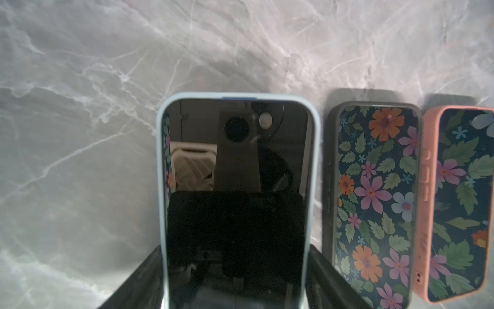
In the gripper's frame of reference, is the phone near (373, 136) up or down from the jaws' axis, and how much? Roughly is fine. Shift 5 centimetres up.
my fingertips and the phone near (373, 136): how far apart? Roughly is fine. That's about 11 centimetres.
